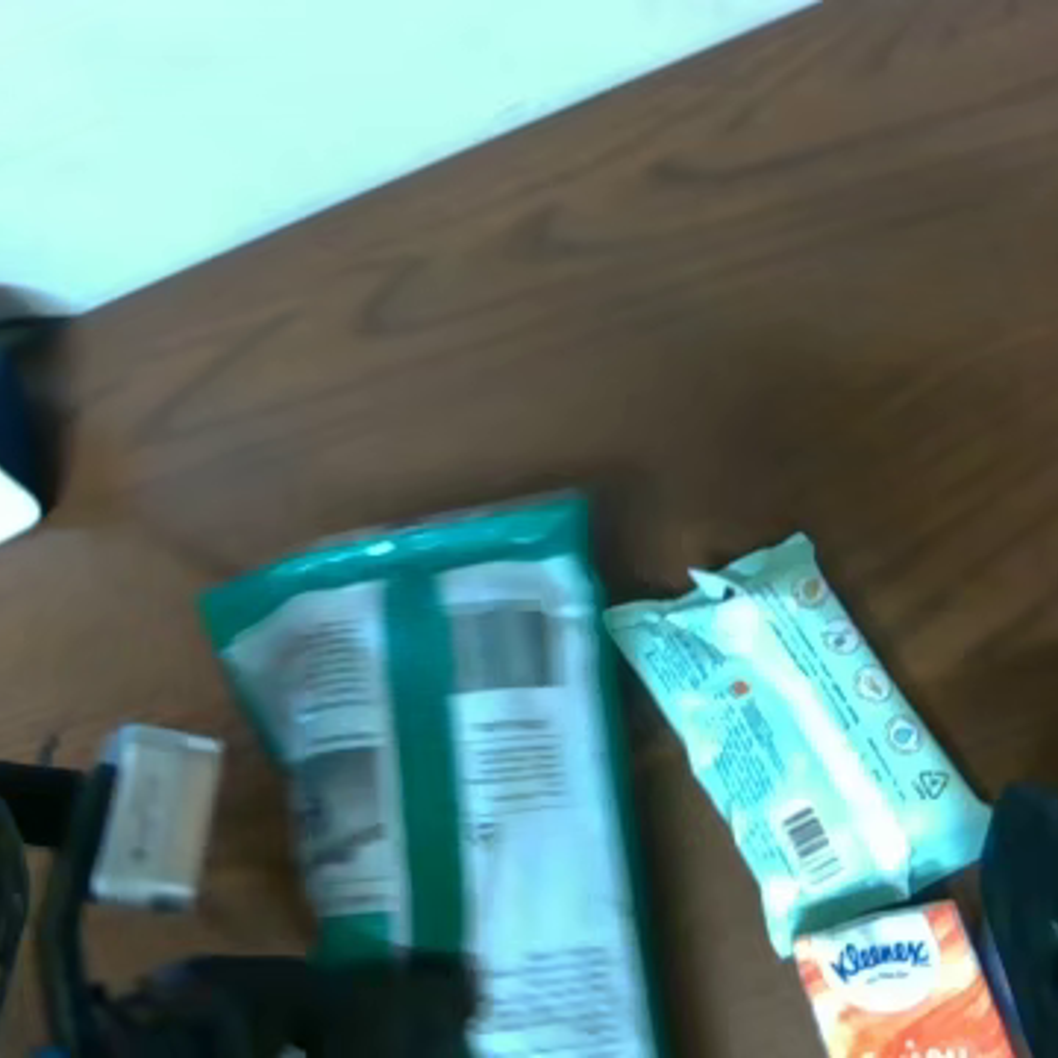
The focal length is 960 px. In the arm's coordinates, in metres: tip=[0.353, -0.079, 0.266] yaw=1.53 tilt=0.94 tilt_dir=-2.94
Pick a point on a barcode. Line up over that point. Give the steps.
Barcode: pixel (504, 633)
Spot straight below the gripper: (737, 972)
Gap right in the picture ≈ -0.070 m
Gap up in the picture ≈ 0.117 m
Picture right, in the arm's axes = (cos(yaw), sin(yaw)) = (cos(1.53), sin(1.53)) = (0.041, 0.999)
Picture up, in the arm's axes = (-sin(yaw), cos(yaw)) = (-0.999, 0.041)
Move = gap right × picture right + gap up × picture up = -0.070 × (0.041, 0.999) + 0.117 × (-0.999, 0.041) = (-0.120, -0.065) m
Target = tip + move = (0.353, -0.079) + (-0.120, -0.065) = (0.233, -0.144) m
Distance to move = √((-0.120)² + (-0.065)²) = 0.136 m
Lined up before moving (within 0.02 m)? 0.136 ≥ 0.02, so no
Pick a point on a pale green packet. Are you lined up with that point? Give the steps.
Pale green packet: pixel (850, 806)
Spot straight below the gripper: (737, 972)
Gap right in the picture ≈ 0.045 m
Gap up in the picture ≈ 0.050 m
Picture right, in the arm's axes = (cos(yaw), sin(yaw)) = (cos(1.53), sin(1.53)) = (0.041, 0.999)
Picture up, in the arm's axes = (-sin(yaw), cos(yaw)) = (-0.999, 0.041)
Move = gap right × picture right + gap up × picture up = 0.045 × (0.041, 0.999) + 0.050 × (-0.999, 0.041) = (-0.048, 0.047) m
Target = tip + move = (0.353, -0.079) + (-0.048, 0.047) = (0.305, -0.032) m
Distance to move = √((-0.048)² + 0.047²) = 0.067 m
Lined up (within 0.02 m)? 0.067 ≥ 0.02, so no
